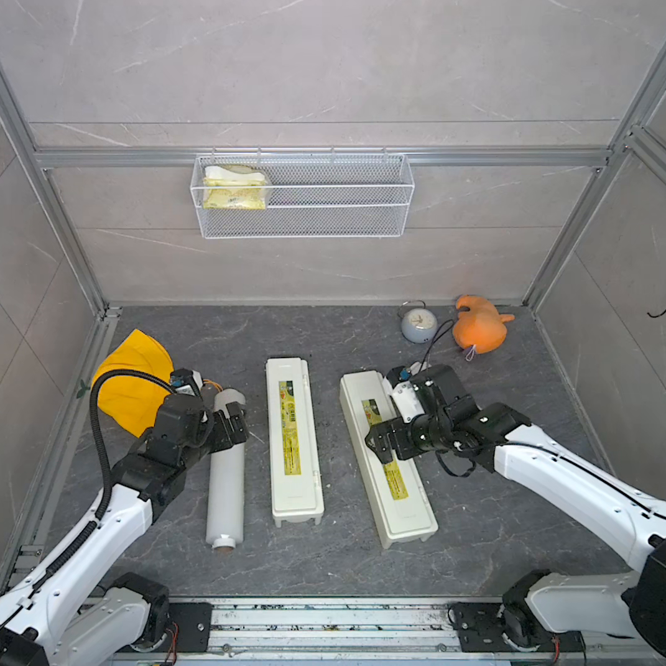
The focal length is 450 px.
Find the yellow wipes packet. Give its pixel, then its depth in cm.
(227, 186), 88.9 cm
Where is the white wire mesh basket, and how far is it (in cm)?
(379, 201), 89.6 cm
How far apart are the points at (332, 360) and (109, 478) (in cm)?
65.2
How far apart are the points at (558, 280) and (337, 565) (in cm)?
90.7
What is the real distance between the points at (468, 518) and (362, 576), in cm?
23.7
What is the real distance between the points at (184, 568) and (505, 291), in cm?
104.9
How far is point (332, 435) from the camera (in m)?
0.984
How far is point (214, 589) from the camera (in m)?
0.793
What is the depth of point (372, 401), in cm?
93.2
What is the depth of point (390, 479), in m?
0.825
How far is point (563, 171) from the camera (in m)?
0.987
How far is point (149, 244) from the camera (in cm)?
112.3
